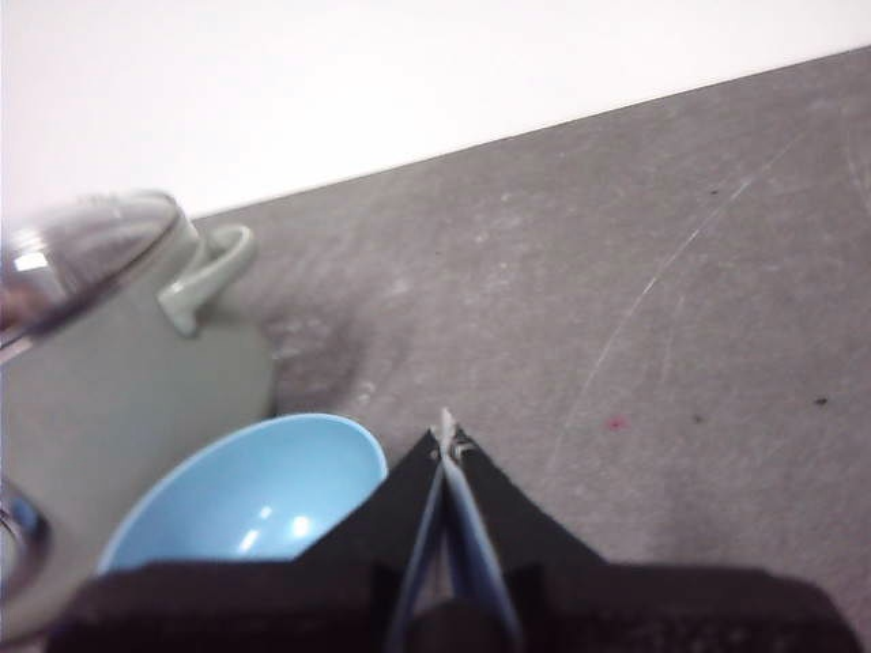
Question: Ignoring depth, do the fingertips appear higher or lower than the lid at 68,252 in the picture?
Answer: lower

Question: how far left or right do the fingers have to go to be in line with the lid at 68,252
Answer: left by 24.4 centimeters

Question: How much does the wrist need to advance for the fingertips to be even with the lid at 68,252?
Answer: 27.5 centimeters

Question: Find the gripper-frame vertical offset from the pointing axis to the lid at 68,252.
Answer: down by 2.9 centimeters

